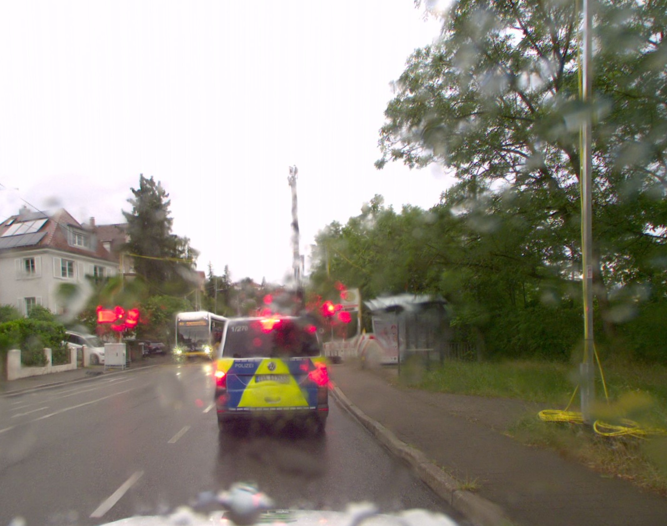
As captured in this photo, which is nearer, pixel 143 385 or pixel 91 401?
pixel 91 401

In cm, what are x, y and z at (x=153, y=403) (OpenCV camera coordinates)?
(-441, 334, 1014)

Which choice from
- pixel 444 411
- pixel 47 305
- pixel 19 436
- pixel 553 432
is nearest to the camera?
pixel 553 432

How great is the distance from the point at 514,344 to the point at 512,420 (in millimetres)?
12554

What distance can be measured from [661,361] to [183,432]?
1192 centimetres

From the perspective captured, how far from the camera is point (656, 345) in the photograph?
41.6 ft

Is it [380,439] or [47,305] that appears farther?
[47,305]

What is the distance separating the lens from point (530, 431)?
18.9 feet

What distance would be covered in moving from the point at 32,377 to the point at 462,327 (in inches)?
787

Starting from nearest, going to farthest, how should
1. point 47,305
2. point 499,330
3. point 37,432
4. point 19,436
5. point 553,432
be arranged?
point 553,432 → point 19,436 → point 37,432 → point 499,330 → point 47,305

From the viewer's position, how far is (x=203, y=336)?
3088 cm

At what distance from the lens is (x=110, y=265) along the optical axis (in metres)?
39.0

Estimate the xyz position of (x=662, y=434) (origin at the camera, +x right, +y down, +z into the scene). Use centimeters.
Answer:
(300, 162, 464)

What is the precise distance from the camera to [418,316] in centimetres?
1966

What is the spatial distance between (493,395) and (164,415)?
734 centimetres

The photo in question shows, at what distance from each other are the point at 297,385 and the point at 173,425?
8.59ft

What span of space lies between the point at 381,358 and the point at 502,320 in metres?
4.77

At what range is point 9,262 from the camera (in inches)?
1256

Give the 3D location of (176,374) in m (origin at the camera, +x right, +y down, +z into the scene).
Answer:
(-6.66, 4.61, 17.94)

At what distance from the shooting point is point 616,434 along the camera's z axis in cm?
433

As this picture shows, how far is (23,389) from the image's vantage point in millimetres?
12632

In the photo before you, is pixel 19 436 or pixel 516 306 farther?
pixel 516 306

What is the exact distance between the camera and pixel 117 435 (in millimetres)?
6396
